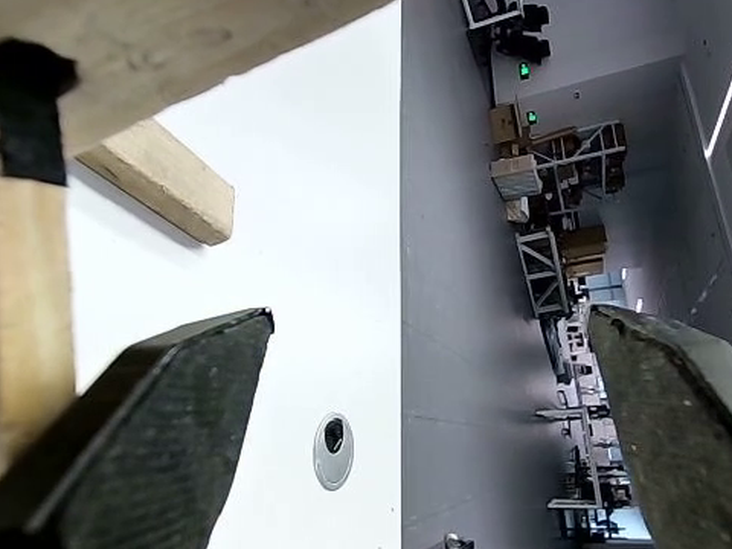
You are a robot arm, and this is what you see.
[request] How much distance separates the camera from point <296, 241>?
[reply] 36.9 centimetres
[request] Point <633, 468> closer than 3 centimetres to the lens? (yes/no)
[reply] No
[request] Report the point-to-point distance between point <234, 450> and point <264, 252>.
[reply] 25.4 centimetres
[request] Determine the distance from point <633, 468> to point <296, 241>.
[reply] 31.5 centimetres
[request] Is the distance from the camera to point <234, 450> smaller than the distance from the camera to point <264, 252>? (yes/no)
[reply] Yes
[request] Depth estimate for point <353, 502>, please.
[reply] 37.2 centimetres
